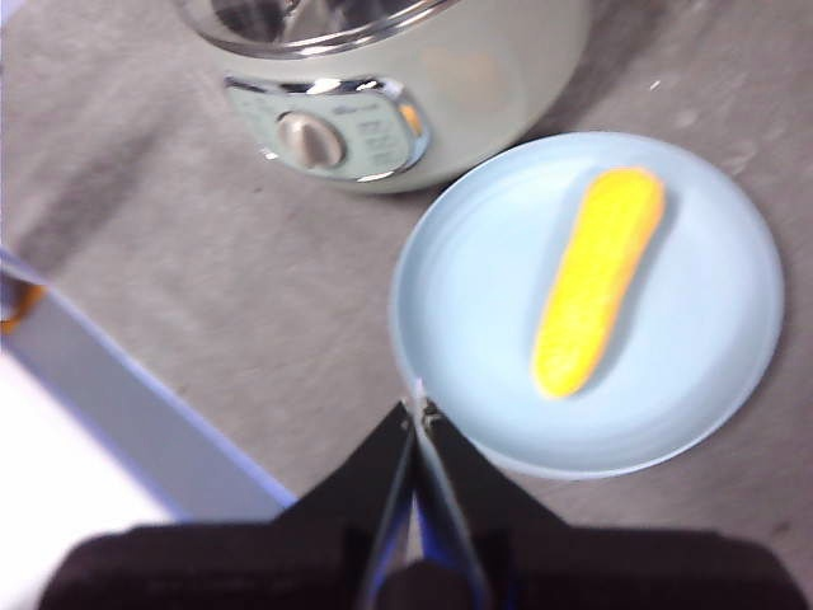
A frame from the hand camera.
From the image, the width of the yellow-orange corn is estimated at 3.5 centimeters.
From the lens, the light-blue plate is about 34.9 centimeters away.
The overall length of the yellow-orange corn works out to 13.4 centimeters.
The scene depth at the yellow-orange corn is 29.0 centimeters.
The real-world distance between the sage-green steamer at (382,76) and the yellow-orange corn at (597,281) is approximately 15.0 centimeters.
